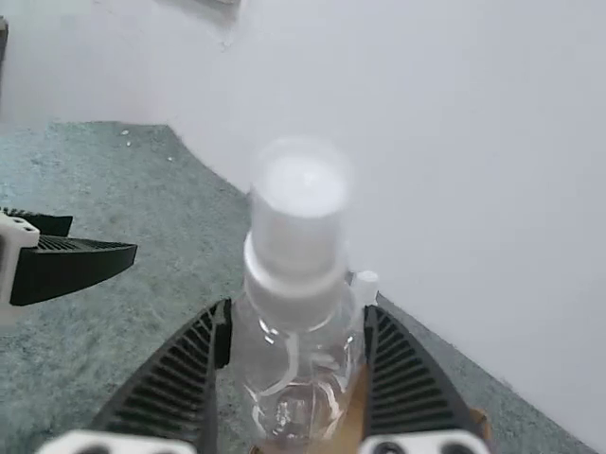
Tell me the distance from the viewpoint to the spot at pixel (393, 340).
approx. 10.9 centimeters
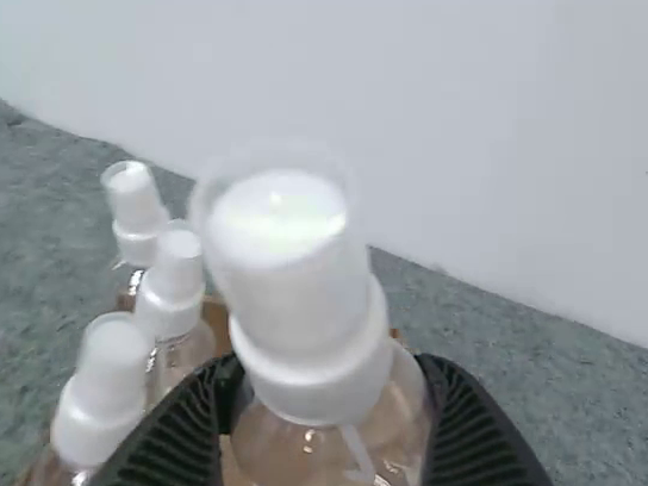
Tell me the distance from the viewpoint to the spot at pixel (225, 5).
approx. 38.0 centimeters
